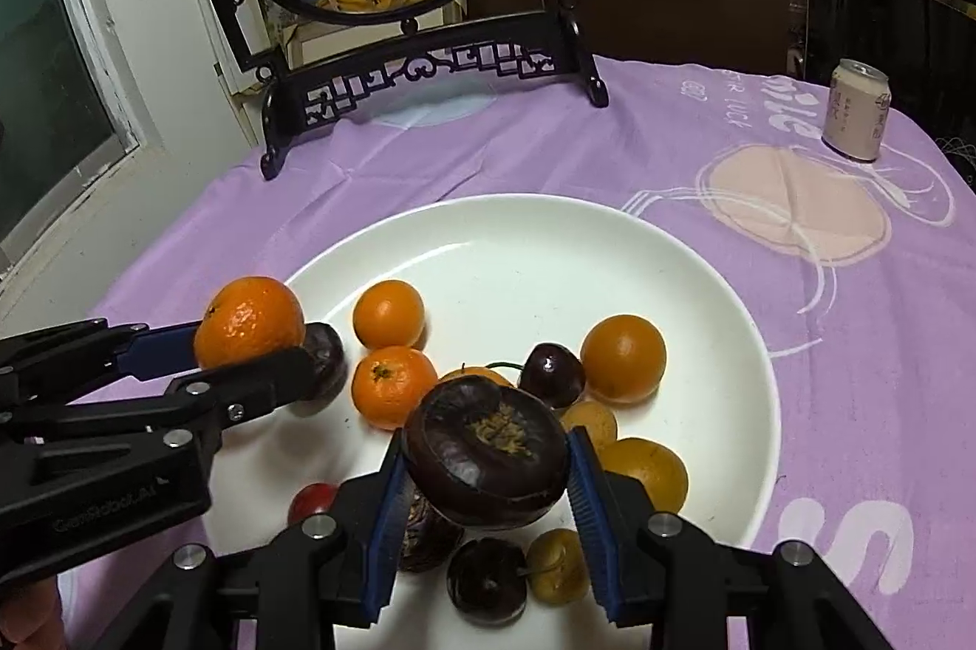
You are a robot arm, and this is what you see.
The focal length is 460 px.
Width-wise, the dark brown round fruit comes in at 0.040 meters.
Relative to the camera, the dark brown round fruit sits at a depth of 0.100 meters.
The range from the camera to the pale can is 0.279 meters.
